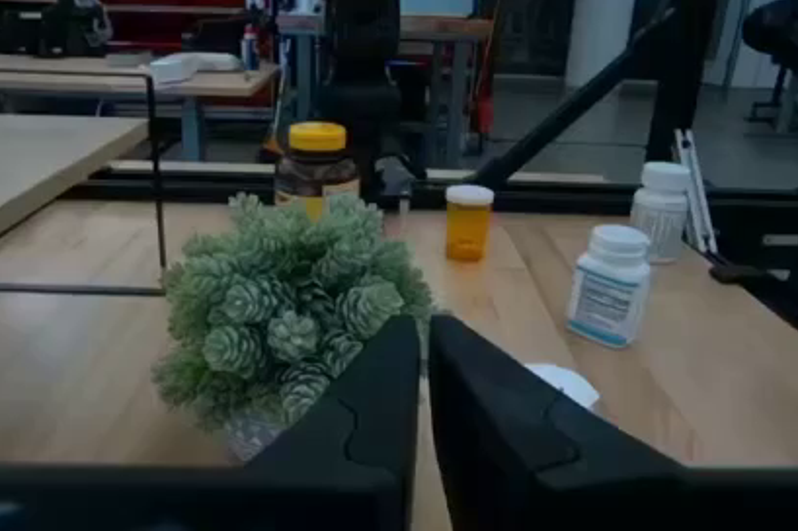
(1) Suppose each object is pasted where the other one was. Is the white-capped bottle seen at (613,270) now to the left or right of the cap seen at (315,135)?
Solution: left
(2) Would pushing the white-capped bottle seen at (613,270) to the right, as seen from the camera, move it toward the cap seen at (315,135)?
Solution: no
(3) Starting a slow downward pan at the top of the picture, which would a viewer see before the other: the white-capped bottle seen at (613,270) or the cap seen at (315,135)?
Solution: the cap
